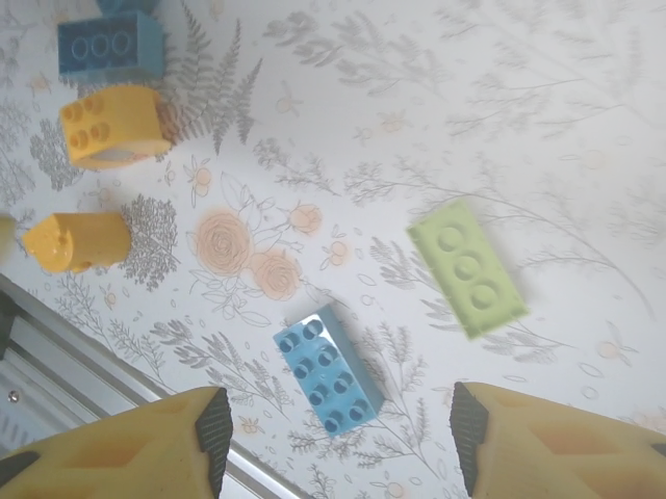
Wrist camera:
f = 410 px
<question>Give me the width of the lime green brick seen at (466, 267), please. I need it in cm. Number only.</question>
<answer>3.1</answer>
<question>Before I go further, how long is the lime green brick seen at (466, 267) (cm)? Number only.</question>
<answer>6.4</answer>
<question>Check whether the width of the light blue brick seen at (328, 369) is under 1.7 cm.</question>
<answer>No.</answer>
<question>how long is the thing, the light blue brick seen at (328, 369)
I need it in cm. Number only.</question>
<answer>6.1</answer>
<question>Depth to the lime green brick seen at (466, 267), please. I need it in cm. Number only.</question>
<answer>19.8</answer>
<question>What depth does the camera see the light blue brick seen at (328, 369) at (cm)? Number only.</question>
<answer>21.6</answer>
